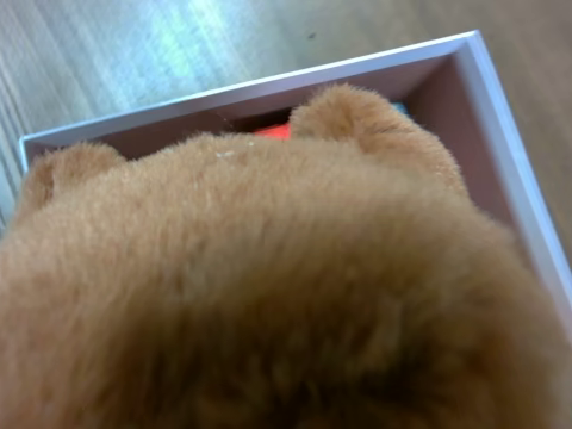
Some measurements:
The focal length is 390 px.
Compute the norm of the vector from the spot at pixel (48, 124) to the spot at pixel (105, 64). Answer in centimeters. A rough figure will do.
5 cm
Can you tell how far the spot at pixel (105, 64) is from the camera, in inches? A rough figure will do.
9 in
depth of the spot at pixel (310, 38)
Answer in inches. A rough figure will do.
10 in
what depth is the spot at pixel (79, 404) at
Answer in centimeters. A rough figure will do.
5 cm
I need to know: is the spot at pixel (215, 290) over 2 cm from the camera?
yes
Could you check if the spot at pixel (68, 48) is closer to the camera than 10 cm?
no
